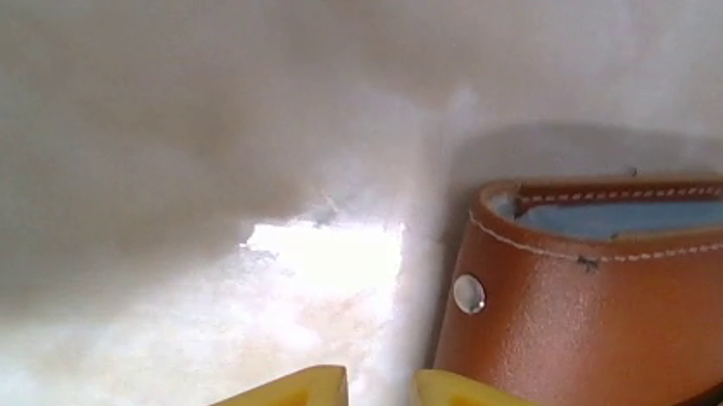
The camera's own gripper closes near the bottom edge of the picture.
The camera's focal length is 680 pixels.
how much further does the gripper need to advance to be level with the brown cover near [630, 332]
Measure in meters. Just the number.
0.025

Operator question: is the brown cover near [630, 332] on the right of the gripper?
yep

